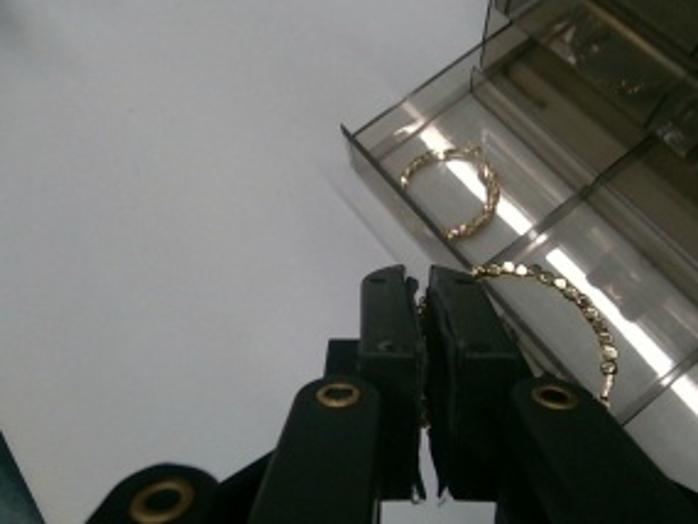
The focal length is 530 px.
Is the spot at (x=464, y=441) located more distant from the camera compared to the spot at (x=510, y=23)?
no

Is the distance from the camera to the spot at (x=304, y=419) smaller than the distance from the camera to the spot at (x=591, y=192)?
yes

How far into the scene is the spot at (x=50, y=370), counting from the camera? No need to be exact.
Measured from the camera, the spot at (x=50, y=370) is 221 millimetres away.

The spot at (x=647, y=258) is how far from the camera? No need to be exact.
The picture puts the spot at (x=647, y=258) at a depth of 208 millimetres.

